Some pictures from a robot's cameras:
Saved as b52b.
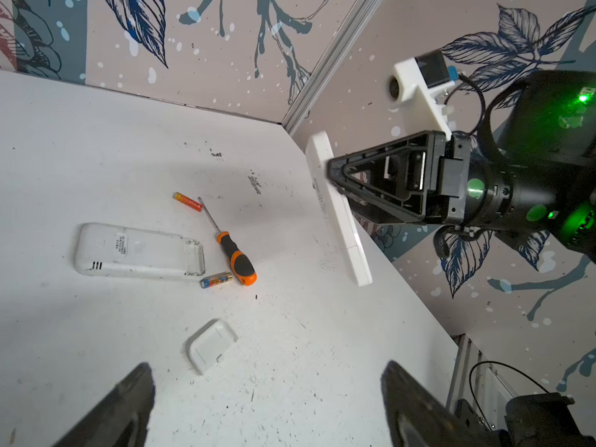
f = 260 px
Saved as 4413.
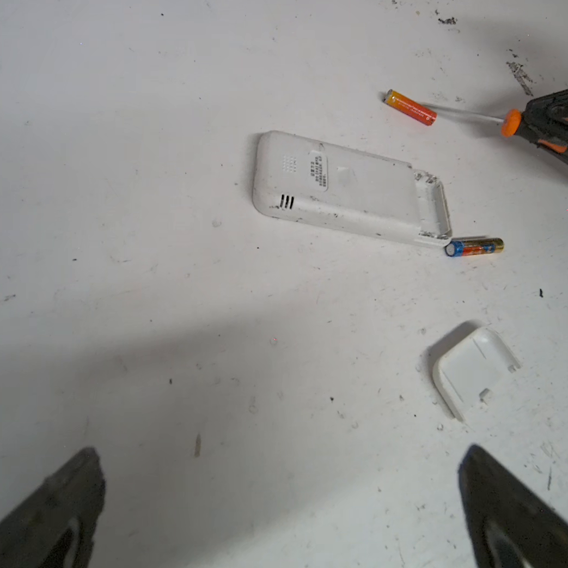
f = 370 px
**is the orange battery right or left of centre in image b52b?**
left

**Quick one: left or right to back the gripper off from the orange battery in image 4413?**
left

